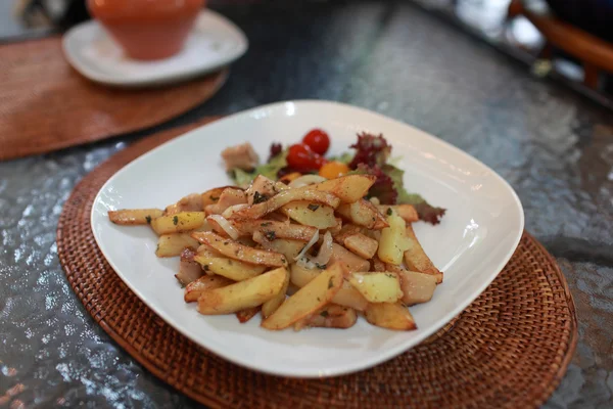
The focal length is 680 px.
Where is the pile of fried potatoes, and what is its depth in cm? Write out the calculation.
Pixel: (295, 255)
Edges: (111, 221), (439, 273)
Apparent size = √((439 - 111)² + (273 - 221)²) = 332 px
Actual size ≈ 19.4 cm
Depth = focal length × actual size / apparent size = 680 × 19.4 / 332 = 39.7 cm
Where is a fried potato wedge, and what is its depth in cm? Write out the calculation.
Pixel: (286, 199)
Edges: (232, 215), (337, 197)
Apparent size = √((337 - 232)² + (215 - 197)²) = 107 px
Actual size ≈ 6.4 cm
Depth = focal length × actual size / apparent size = 680 × 6.4 / 107 = 40.7 cm
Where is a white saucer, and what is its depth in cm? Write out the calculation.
Pixel: (134, 73)
Edges: (66, 58), (246, 46)
Apparent size = √((246 - 66)² + (58 - 46)²) = 180 px
Actual size ≈ 18.2 cm
Depth = focal length × actual size / apparent size = 680 × 18.2 / 180 = 68.8 cm
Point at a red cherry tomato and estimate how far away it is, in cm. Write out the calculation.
Pixel: (303, 158)
Edges: (288, 152), (322, 165)
Apparent size = √((322 - 288)² + (165 - 152)²) = 36 px
Actual size ≈ 2.7 cm
Depth = focal length × actual size / apparent size = 680 × 2.7 / 36 = 51.0 cm
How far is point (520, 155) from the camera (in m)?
0.581
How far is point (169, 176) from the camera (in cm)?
48.5
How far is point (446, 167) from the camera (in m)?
0.497
